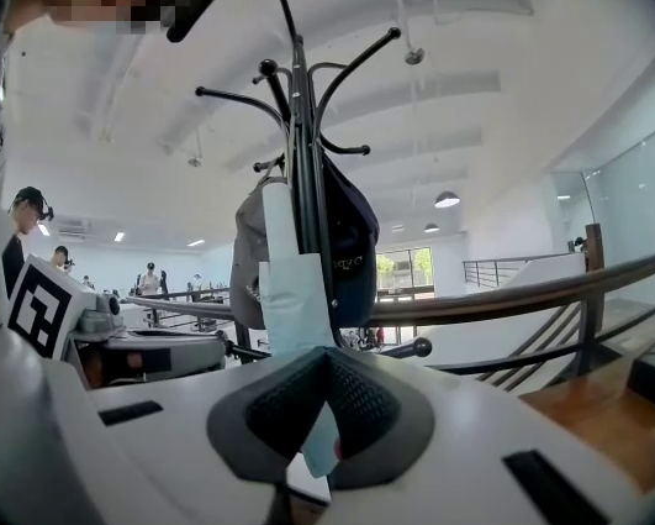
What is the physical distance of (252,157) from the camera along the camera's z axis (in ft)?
11.121

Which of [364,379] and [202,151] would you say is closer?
[364,379]

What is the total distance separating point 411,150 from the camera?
3.446m

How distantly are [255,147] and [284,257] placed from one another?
3.930 meters

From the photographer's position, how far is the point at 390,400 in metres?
0.060

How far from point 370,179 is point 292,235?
494.0cm

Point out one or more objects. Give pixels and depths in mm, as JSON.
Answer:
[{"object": "umbrella", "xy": [288, 276], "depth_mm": 176}, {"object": "stand", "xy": [306, 98], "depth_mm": 269}]

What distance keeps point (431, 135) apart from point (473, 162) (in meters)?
1.527

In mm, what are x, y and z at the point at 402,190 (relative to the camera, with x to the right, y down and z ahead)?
(2105, -2000, 4821)

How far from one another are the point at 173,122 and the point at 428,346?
3885 millimetres

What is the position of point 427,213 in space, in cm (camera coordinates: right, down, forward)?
(328.2, -161.9, 559.9)

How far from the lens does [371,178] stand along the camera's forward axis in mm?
4462

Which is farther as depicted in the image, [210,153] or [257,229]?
[210,153]

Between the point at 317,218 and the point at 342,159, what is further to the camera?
the point at 342,159

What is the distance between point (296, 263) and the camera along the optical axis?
18.2 centimetres

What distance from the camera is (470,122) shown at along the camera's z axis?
2.475m

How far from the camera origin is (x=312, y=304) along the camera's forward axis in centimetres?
17.8

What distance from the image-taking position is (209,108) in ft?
6.587
